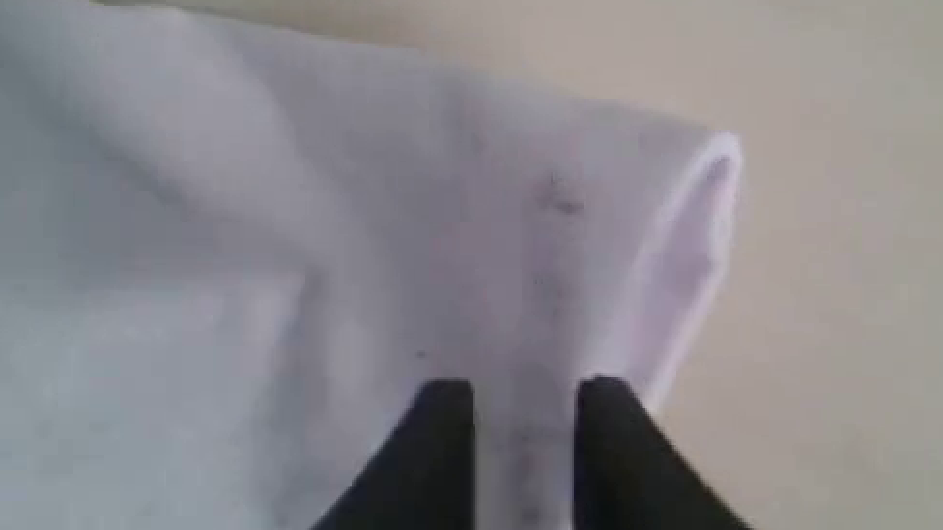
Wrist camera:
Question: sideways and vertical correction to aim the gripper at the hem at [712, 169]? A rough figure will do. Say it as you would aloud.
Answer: four centimetres to the right, one centimetre up

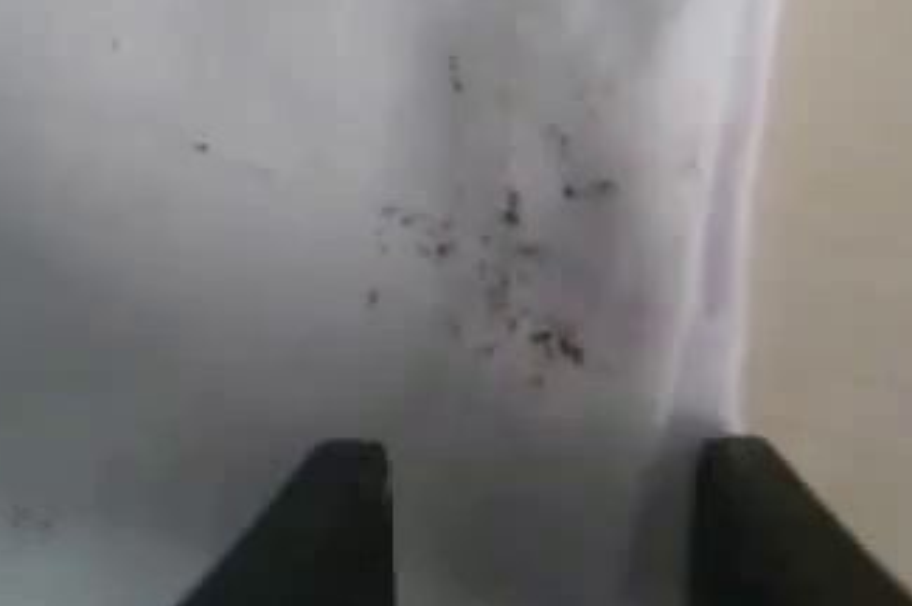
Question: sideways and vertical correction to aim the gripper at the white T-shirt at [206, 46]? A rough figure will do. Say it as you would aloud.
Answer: three centimetres to the left, four centimetres up

